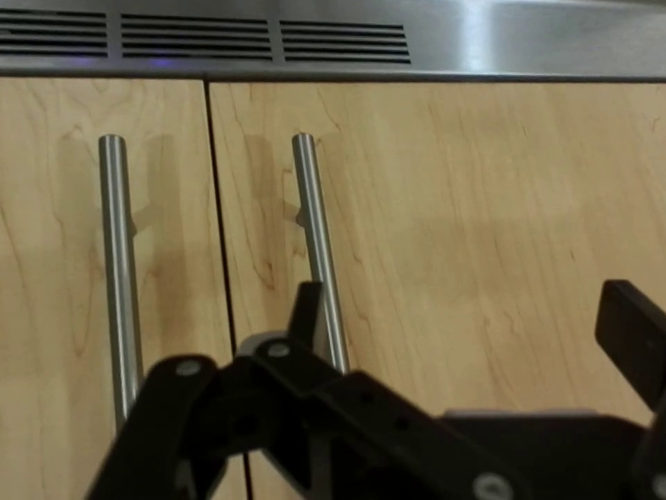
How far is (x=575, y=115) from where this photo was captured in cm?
33.8

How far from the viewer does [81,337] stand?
23.3cm

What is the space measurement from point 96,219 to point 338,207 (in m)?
0.120

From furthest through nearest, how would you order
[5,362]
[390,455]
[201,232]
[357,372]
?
[201,232], [5,362], [357,372], [390,455]

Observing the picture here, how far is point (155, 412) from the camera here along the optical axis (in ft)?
0.315

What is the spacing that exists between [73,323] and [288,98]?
16.3cm

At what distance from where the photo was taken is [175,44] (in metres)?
0.293

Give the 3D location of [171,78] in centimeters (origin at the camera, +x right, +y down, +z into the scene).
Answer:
(-8.9, -9.5, 29.0)

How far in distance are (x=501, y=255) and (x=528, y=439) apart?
0.217 m

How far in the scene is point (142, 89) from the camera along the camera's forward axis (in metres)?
0.280

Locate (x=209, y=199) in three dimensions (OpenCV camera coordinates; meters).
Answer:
(-0.063, -0.026, 0.268)

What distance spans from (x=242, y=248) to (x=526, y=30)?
260 millimetres

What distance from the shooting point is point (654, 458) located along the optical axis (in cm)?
7.2

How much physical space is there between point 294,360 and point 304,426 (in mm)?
17

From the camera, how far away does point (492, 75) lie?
1.104 ft

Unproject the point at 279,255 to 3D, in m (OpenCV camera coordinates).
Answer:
(-0.027, 0.003, 0.266)

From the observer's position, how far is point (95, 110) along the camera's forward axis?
0.886ft

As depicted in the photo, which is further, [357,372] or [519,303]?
[519,303]

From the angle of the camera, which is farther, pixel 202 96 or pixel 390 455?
pixel 202 96

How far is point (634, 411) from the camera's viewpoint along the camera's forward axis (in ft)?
0.925

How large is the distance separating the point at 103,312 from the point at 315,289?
0.135 meters

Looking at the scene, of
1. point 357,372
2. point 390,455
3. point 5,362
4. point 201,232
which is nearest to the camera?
point 390,455
